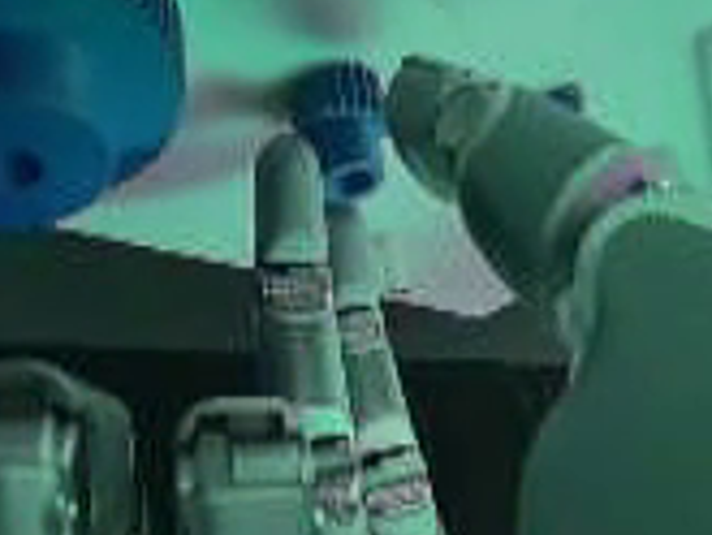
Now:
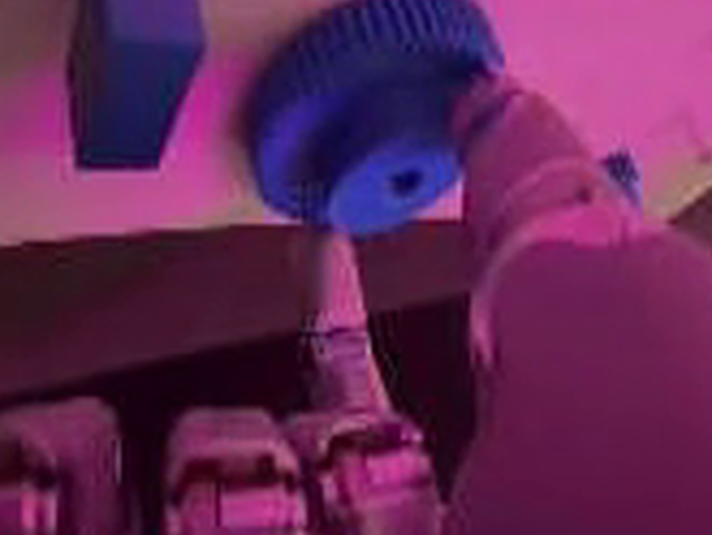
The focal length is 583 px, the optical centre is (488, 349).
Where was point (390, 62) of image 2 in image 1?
out of view
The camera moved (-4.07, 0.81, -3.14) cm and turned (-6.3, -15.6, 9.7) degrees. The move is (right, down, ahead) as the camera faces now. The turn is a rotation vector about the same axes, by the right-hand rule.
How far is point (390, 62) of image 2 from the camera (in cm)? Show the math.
Same point in image 1: out of view, so can't triangulate
Estimated depth ≈ 10.4 cm
